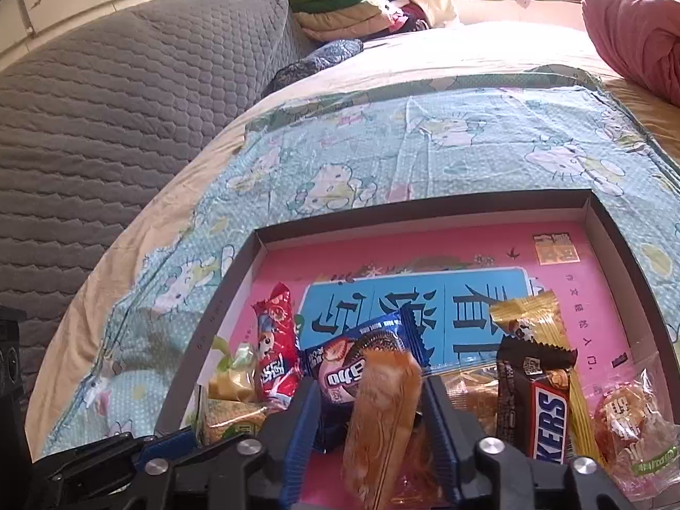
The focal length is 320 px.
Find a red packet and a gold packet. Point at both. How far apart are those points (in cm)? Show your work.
Red packet: at (275, 349), depth ≈ 18.9 cm
Gold packet: at (528, 316), depth ≈ 15.0 cm
Offset across the image ≈ 14.0 cm
Depth offset = 18.9 - 15.0 = 3.9 cm
Distance = sqrt(offset across the image^2 + depth offset^2) = sqrt(14.0^2 + 3.9^2) = 14.5 cm
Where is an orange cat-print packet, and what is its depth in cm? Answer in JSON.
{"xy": [381, 422], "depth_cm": 13.0}
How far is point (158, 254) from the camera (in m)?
0.372
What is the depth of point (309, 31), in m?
1.213
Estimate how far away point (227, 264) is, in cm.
31.5
